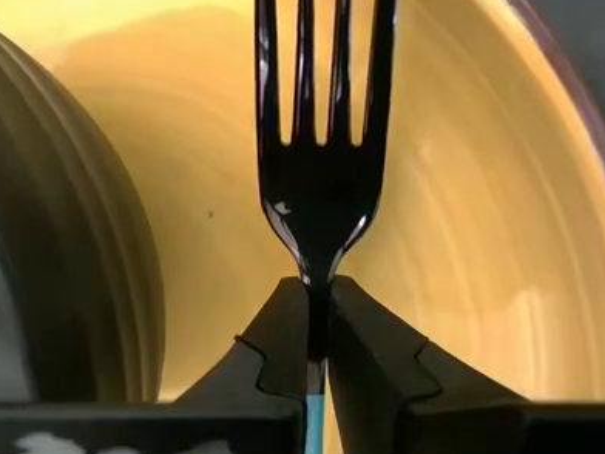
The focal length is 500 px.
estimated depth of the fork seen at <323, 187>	0.100 m
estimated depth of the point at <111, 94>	0.134 m
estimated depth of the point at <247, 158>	0.127 m
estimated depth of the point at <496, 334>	0.114 m
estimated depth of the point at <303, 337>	0.076 m
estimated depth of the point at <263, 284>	0.134 m
